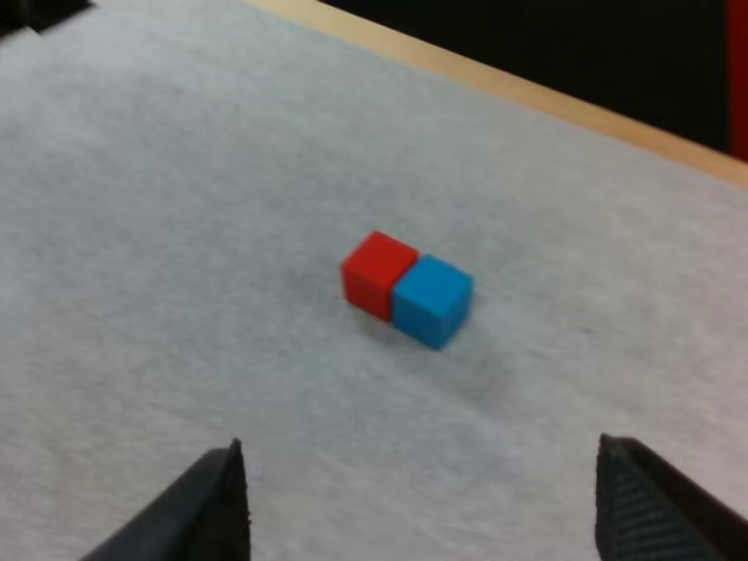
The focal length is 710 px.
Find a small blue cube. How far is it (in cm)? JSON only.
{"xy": [433, 297], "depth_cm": 46.3}
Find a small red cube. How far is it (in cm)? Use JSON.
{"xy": [378, 263], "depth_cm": 48.2}
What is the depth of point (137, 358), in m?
0.48
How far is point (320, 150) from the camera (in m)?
0.61
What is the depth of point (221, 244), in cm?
54.5
